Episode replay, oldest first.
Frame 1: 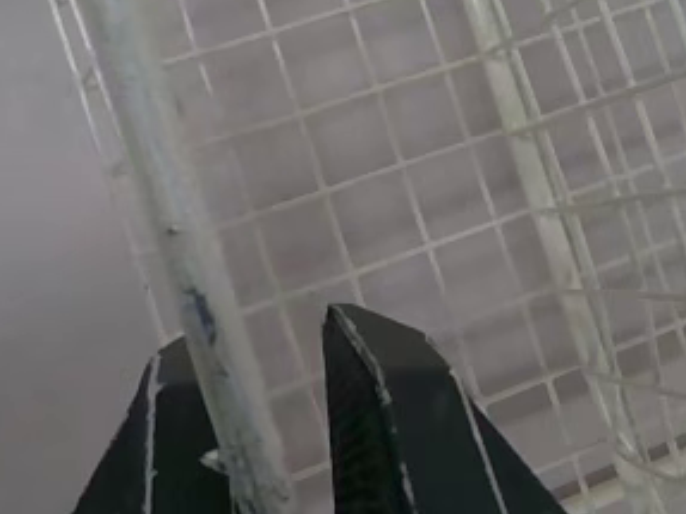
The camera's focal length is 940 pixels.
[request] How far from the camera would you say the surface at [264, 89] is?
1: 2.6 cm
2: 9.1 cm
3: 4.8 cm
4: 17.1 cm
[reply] 4
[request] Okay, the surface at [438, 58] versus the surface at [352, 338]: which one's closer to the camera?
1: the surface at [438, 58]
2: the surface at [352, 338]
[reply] 2
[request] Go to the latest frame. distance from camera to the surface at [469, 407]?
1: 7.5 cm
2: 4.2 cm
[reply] 1
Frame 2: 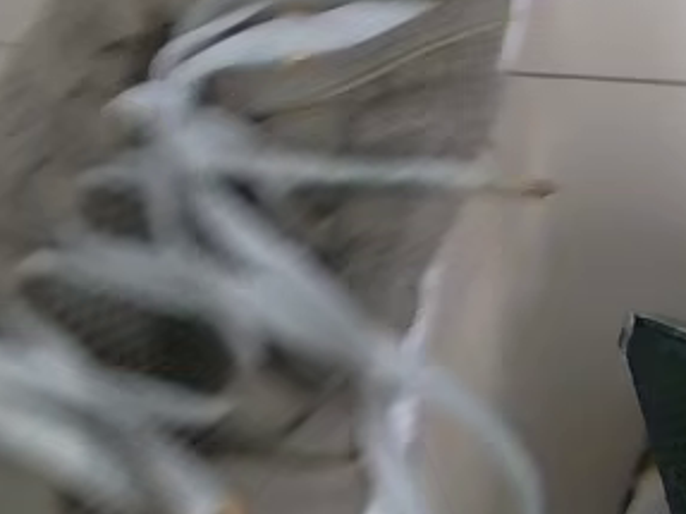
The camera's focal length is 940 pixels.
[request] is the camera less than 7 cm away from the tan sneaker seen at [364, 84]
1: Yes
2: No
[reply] 2
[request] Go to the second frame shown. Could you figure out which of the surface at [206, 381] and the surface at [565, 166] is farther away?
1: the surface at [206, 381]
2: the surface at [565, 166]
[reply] 2
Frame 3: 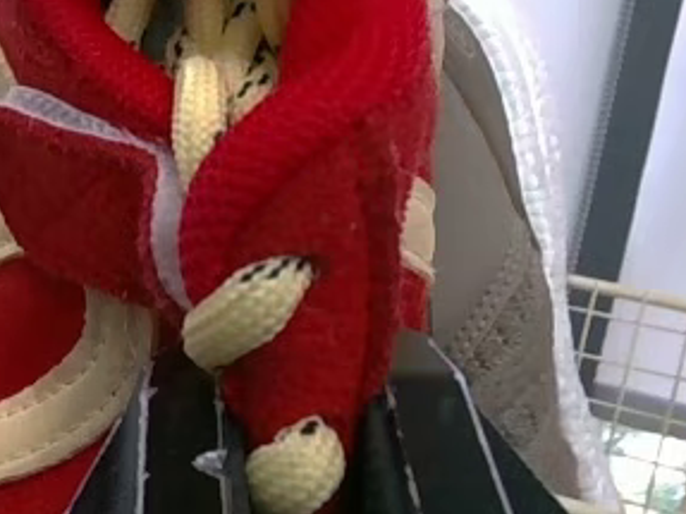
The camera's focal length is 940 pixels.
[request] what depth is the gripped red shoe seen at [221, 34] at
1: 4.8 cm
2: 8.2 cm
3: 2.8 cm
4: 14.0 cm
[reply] 2
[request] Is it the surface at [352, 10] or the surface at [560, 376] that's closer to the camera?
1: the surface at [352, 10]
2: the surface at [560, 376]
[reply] 1
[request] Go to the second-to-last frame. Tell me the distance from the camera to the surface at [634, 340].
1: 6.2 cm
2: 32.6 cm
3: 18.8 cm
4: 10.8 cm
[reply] 4
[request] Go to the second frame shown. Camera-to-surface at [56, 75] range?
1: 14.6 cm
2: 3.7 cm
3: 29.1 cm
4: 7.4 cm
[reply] 1
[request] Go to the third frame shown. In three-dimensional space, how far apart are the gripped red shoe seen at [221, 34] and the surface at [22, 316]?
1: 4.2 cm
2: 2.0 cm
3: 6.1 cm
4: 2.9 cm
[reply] 1
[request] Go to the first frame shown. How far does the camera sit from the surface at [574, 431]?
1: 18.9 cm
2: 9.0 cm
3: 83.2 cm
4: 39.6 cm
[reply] 1
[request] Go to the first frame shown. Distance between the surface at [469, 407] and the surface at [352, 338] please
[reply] 1.4 cm
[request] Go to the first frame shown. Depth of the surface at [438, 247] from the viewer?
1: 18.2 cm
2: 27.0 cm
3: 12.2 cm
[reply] 1
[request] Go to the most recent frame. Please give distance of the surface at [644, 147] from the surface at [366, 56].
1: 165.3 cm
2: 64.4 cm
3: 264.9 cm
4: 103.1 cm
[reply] 2
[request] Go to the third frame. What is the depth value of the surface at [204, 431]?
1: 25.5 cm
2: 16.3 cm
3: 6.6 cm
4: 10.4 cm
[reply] 3
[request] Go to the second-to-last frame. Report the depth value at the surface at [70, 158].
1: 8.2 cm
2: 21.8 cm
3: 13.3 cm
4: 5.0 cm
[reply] 3
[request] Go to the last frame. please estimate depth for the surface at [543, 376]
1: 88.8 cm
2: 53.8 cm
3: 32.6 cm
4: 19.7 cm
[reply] 4
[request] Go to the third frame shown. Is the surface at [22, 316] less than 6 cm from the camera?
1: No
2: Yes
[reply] 1
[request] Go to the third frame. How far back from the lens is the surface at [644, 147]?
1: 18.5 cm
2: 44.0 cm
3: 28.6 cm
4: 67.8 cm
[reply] 4
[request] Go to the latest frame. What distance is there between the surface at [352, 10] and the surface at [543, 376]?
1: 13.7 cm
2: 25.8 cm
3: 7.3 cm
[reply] 1
